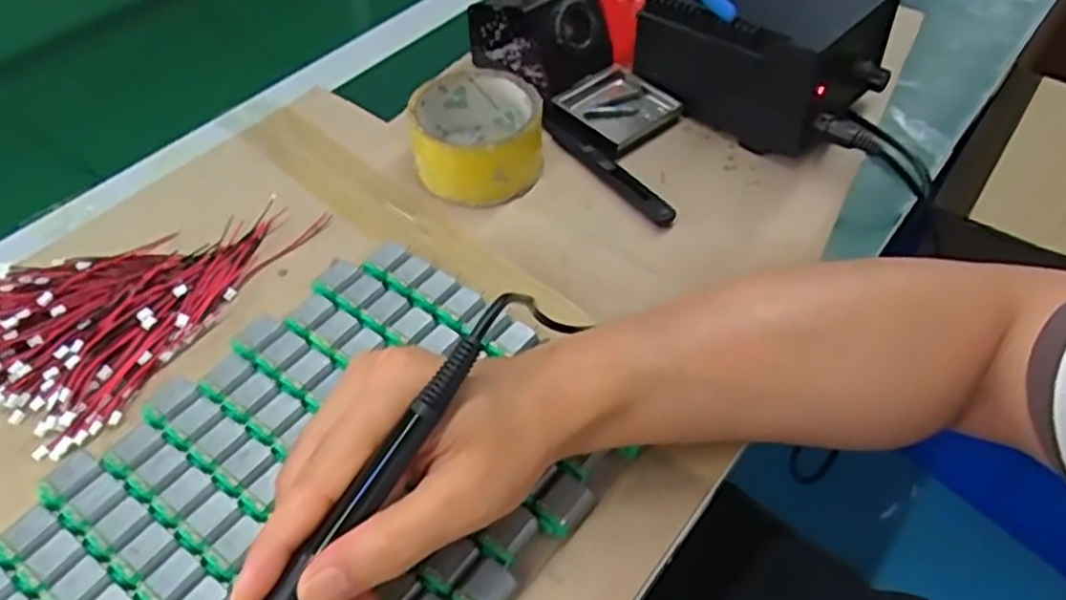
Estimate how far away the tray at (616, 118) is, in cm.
54.6
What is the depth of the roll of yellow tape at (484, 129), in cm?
50.3
